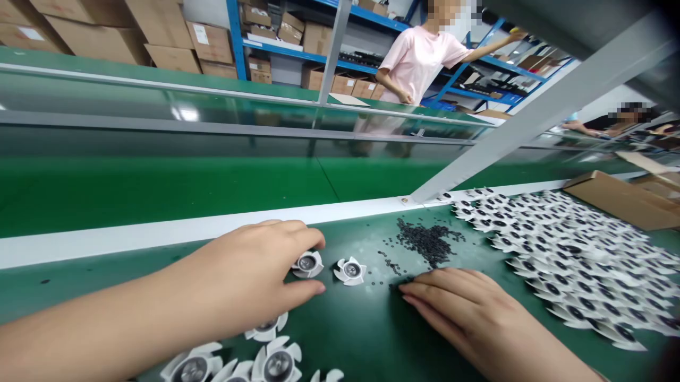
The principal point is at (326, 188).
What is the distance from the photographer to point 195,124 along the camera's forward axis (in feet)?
2.215

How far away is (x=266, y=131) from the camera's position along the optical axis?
26.40 inches

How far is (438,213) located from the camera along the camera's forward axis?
0.316m

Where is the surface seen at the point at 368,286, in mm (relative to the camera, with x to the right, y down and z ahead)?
(49, 150, 191)

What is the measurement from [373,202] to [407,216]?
0.067 meters

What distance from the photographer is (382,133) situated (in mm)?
1400

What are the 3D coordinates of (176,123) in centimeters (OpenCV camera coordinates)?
(-60.7, -35.6, 66.8)

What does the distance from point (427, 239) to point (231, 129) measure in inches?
32.25

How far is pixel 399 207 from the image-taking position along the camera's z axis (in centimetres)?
30.1

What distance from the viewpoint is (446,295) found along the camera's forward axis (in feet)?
0.493

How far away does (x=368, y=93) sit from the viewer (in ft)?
6.976

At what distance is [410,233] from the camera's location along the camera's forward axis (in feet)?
0.863

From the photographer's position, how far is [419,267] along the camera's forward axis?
22.1 cm

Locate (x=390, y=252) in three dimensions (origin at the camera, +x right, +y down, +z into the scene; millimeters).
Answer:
(91, 117, 230)
